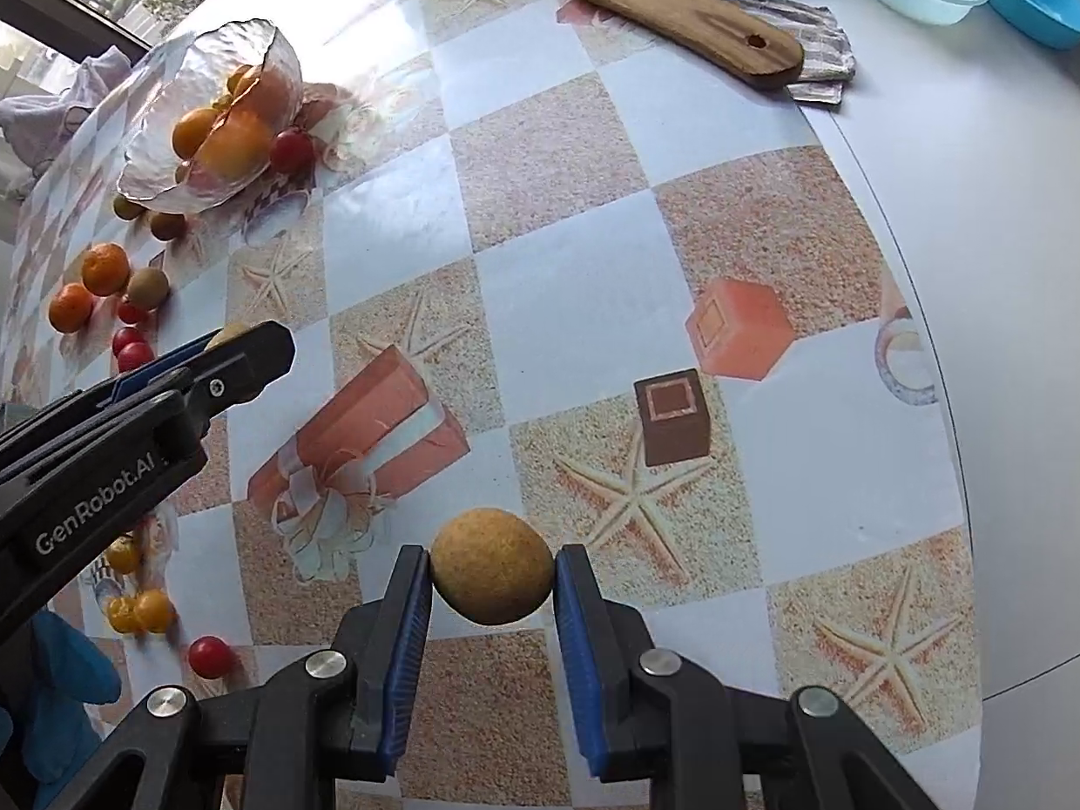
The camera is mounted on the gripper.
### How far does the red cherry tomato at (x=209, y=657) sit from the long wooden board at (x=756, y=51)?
32.4 centimetres

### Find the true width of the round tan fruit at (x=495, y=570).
2.7 centimetres

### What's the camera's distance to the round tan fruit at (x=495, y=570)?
11.0 centimetres

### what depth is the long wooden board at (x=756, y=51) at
13.7 centimetres

